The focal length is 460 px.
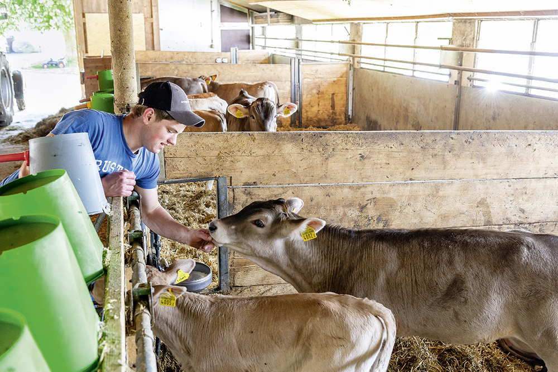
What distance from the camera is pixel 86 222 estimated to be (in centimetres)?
127

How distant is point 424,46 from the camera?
8086 millimetres

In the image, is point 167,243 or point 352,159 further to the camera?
point 167,243

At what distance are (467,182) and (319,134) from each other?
1446 mm

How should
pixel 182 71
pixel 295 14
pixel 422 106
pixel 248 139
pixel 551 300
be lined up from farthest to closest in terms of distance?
pixel 295 14 > pixel 182 71 > pixel 422 106 > pixel 248 139 > pixel 551 300

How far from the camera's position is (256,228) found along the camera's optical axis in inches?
124

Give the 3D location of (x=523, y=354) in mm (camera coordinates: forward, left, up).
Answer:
(3691, -1965, -1351)

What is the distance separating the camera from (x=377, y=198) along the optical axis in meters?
4.05

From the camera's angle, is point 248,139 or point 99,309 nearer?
point 99,309

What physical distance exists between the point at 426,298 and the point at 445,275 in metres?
0.21

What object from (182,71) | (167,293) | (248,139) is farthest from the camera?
(182,71)

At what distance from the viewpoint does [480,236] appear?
3168 mm

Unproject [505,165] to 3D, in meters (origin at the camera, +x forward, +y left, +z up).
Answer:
(4.16, -2.05, 0.19)

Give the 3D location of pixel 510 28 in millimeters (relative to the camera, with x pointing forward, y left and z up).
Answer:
(7582, -3815, 2600)

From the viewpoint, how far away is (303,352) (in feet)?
7.77

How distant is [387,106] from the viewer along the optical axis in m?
11.1

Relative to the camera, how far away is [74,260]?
37.3 inches

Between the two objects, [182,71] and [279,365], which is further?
[182,71]

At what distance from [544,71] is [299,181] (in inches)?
208

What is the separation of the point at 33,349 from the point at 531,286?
304 cm

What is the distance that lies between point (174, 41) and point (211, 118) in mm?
15639

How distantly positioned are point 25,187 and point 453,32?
857cm

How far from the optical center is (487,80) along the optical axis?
698 cm
